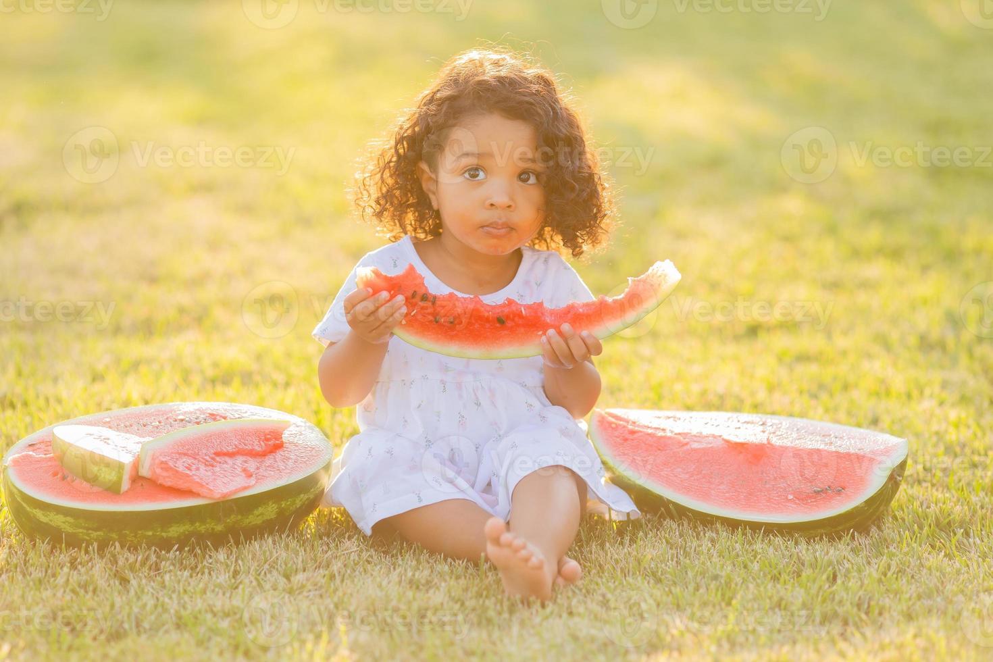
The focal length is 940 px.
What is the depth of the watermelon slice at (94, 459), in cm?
308.2
